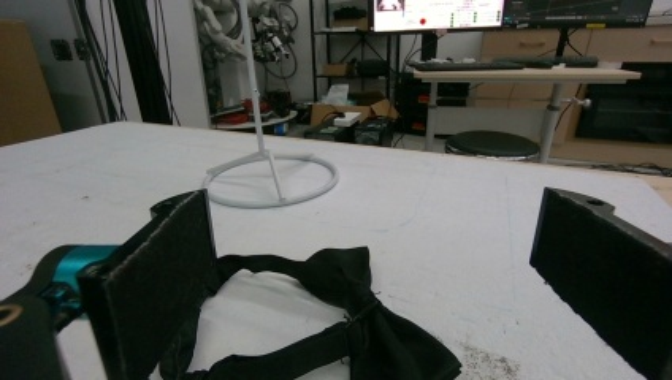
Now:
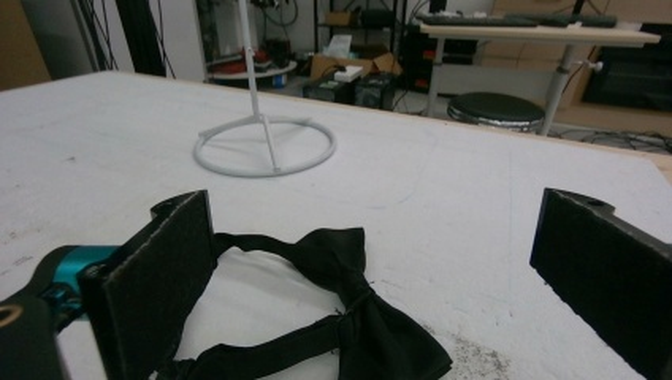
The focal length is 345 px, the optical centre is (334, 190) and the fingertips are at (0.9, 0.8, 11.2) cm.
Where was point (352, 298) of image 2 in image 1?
[360, 308]
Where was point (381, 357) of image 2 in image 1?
[390, 361]
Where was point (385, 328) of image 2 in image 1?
[394, 335]
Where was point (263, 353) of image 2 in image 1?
[275, 361]
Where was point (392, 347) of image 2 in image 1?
[401, 352]
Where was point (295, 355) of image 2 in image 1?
[305, 363]
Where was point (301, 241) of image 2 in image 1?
[309, 260]
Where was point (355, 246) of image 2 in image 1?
[361, 262]
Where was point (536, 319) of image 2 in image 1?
[543, 326]
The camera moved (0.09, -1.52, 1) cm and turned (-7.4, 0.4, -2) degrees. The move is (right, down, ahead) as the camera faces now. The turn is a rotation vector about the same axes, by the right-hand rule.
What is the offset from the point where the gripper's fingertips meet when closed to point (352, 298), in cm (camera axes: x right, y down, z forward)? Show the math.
Match in image 1: (360, 308)
Lens distortion: small
With the camera's turn undone = (360, 308) rotated by (7.4, -0.4, 2) degrees = (353, 261)
Parallax in y = 261 − 298 = -37 px
Pixels from centre = 261 − 190 = 71 px
Depth = (focal length × move down − pixels from centre × move ahead) / parallax = (345 × (-1.52) − 71 × 1) / (-37) = (-524.4 − 71) / (-37) = -595.4 / (-37) = 16.1 cm
Right of the camera = (x − centre x) × depth / focal length = (352 − 334) × 16.1 / 345 = 0.8 cm
Down from the camera = (y − centre y) × depth / focal length = (298 − 190) × 16.1 / 345 = 5.0 cm
Offset = (right, down, depth) − fingertips = (0.8, 5.0, 16.1) − (0.9, 0.8, 11.2) = (-0.1, 4.2, 4.9) cm
Between the fingers? no
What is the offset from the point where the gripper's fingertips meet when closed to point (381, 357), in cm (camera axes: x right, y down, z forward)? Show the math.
Match in image 1: (390, 361)
Lens distortion: small
With the camera's turn undone = (390, 361) rotated by (7.4, -0.4, 2) degrees = (380, 310)
Parallax in y = 310 − 357 = -47 px
Pixels from centre = 310 − 190 = 120 px
Depth = (focal length × move down − pixels from centre × move ahead) / parallax = (345 × (-1.52) − 120 × 1) / (-47) = (-524.4 − 120) / (-47) = -644.4 / (-47) = 13.7 cm
Right of the camera = (x − centre x) × depth / focal length = (381 − 334) × 13.7 / 345 = 1.9 cm
Down from the camera = (y − centre y) × depth / focal length = (357 − 190) × 13.7 / 345 = 6.6 cm
Offset = (right, down, depth) − fingertips = (1.9, 6.6, 13.7) − (0.9, 0.8, 11.2) = (1.0, 5.8, 2.5) cm
Between the fingers? no
